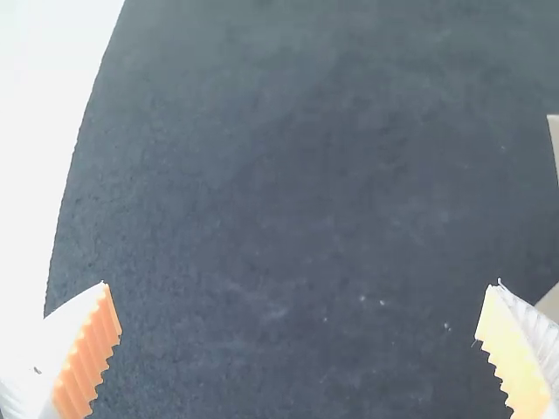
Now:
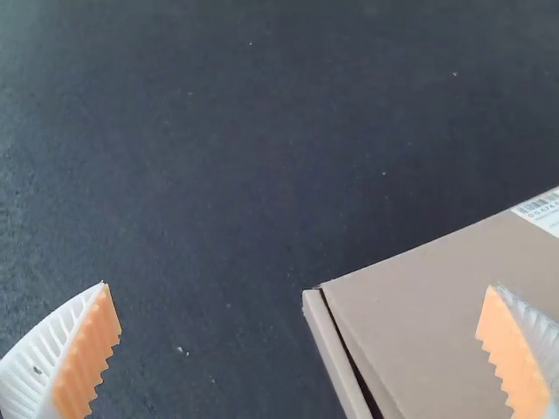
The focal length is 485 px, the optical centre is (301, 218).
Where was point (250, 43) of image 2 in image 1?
[503, 149]
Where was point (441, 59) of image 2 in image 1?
out of view
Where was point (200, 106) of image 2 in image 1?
[473, 179]
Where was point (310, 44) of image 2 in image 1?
[537, 163]
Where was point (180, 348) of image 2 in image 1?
[445, 325]
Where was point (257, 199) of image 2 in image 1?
[504, 247]
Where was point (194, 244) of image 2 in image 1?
[465, 262]
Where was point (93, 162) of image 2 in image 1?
[396, 189]
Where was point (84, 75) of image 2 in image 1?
[386, 125]
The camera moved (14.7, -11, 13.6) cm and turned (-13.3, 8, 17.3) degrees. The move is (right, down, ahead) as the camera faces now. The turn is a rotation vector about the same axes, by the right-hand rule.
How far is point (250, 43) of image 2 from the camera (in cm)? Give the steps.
Same point in image 1: (503, 149)
Lens distortion: too large to triangulate
Estimated depth: about 34.3 cm
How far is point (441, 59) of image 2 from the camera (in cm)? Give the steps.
Same point in image 1: out of view, so can't triangulate
Estimated depth: about 33.9 cm
